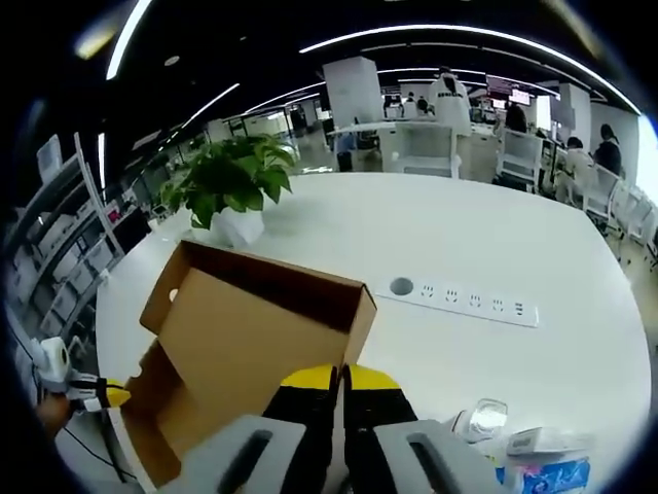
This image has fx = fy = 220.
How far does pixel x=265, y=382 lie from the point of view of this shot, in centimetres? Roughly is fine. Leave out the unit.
15
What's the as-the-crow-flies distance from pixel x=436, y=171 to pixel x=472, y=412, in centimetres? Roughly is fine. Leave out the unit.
166
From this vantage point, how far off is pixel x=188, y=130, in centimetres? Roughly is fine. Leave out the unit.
412
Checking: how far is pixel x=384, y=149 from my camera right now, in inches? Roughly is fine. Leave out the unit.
106
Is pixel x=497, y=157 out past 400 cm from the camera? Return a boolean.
False
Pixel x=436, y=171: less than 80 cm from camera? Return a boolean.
False
